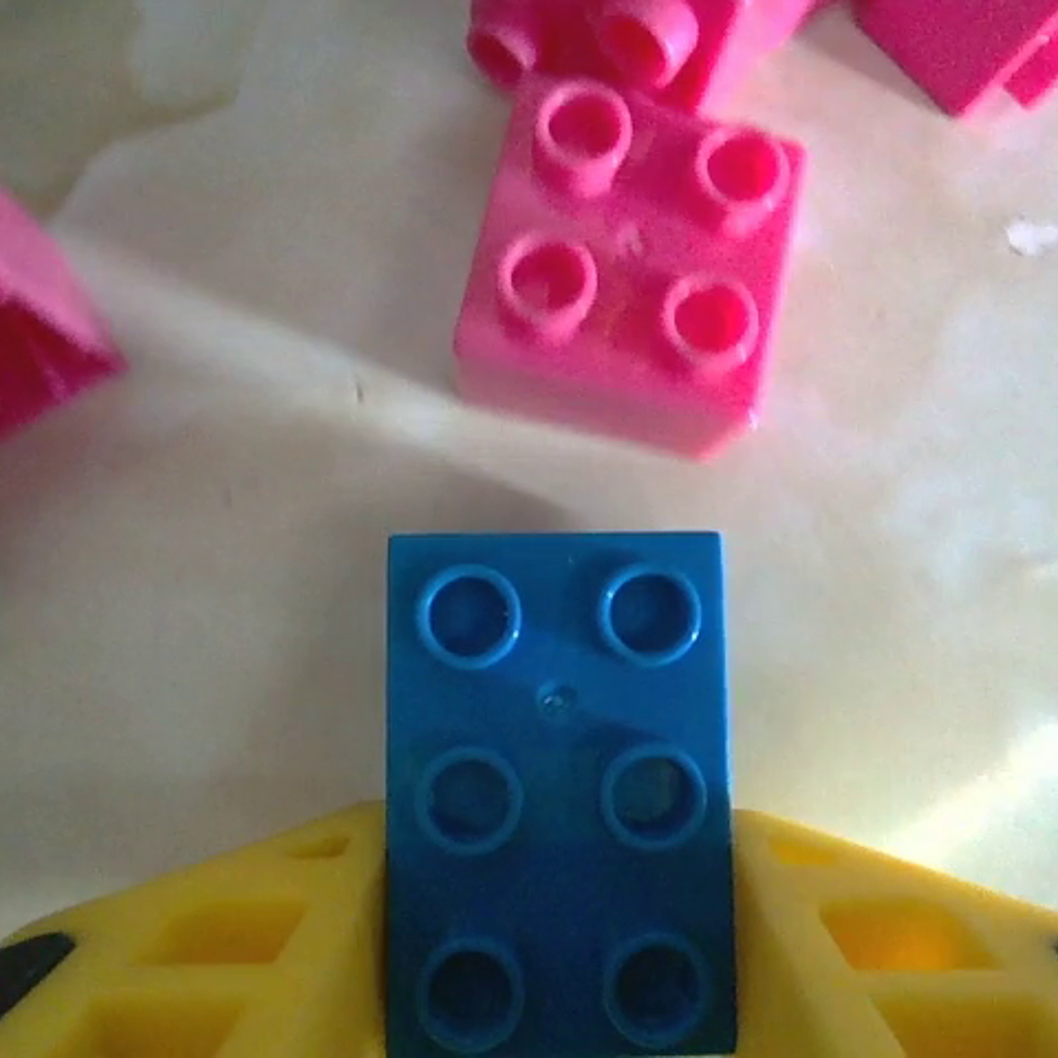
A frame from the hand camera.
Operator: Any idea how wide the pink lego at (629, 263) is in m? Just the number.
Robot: 0.031
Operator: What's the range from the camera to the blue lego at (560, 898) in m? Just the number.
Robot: 0.079
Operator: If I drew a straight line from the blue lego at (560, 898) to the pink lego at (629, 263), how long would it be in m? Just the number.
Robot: 0.061
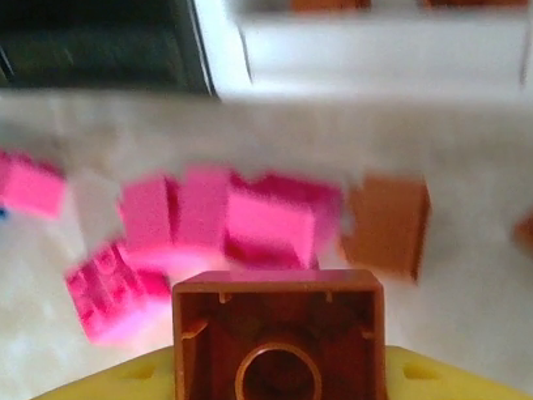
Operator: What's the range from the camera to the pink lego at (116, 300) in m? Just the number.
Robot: 0.198
